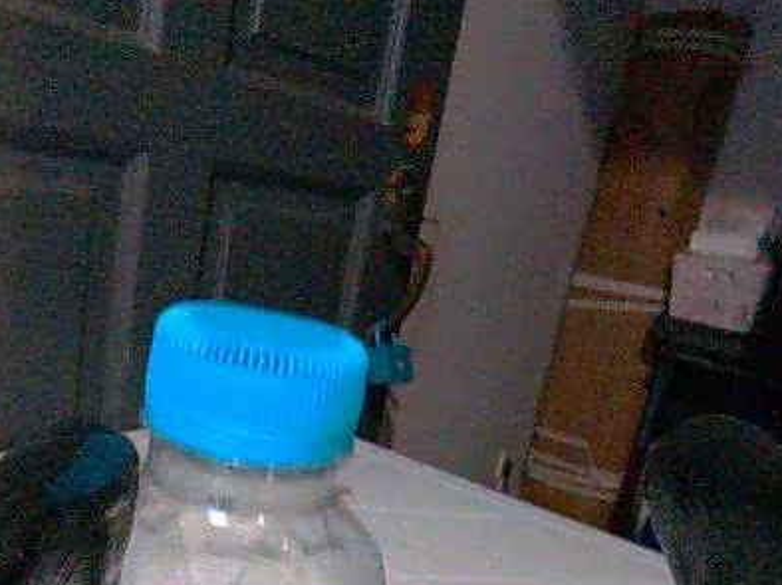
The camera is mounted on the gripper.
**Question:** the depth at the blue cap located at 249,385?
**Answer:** 9.7 cm

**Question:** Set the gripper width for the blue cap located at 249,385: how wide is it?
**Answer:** 2.8 cm

